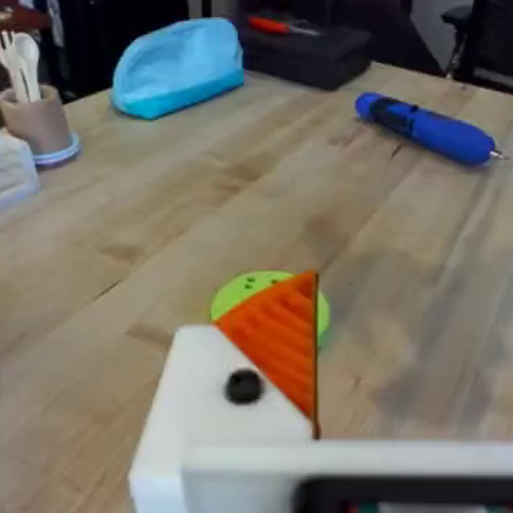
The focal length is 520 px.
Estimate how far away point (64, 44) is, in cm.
243.4
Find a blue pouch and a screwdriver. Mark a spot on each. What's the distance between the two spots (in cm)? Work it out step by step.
Blue pouch: pixel (180, 63), depth ~ 70.0 cm
Screwdriver: pixel (449, 136), depth ~ 63.9 cm
Offset across the image ~ 36.4 cm
Depth offset = 70.0 - 63.9 = 6.1 cm
Straight-line distance = sqrt(offset across the image**2 + depth offset**2) = sqrt(36.4**2 + 6.1**2) = 36.9 cm
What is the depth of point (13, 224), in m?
0.472
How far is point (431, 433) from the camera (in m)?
0.335
